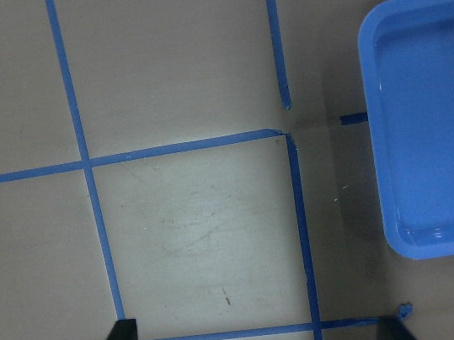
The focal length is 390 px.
Q1. Shift the hand to face the blue tray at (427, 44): how much over and up or down? Answer in a sentence.
A1. The in-plane displacement between the gripper axis and the blue tray amounts to 192 millimetres to the right and 172 millimetres up.

